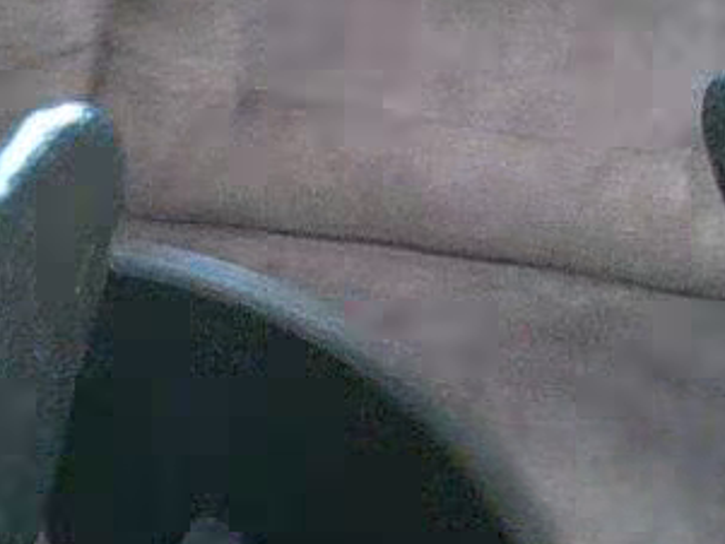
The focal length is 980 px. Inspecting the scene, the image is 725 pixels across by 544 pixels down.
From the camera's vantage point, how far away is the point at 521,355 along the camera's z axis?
2.615 ft

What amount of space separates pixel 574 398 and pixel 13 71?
570 mm

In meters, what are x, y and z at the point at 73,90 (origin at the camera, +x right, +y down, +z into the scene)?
(-0.274, -0.171, 0.889)

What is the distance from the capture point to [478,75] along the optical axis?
2.897 ft

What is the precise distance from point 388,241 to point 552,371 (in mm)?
204

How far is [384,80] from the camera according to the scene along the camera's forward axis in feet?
2.889

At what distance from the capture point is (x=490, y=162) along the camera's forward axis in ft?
2.928

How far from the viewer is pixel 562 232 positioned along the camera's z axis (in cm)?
91.0

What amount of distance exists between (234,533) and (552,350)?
1.600 feet

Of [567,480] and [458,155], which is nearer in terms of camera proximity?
[567,480]

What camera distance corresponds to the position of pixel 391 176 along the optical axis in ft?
2.920

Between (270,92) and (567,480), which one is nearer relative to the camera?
(567,480)

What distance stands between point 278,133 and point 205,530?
56.2 centimetres

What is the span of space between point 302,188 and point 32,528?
0.825 metres

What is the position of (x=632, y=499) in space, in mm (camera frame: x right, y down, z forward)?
(179, 151, 694)

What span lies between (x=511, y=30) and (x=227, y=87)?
26.4cm

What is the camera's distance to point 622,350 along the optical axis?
836 mm

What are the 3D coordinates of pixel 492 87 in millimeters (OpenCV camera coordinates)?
(116, -167, 885)

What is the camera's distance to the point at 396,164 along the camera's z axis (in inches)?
34.97

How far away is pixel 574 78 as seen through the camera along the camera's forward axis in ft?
2.915
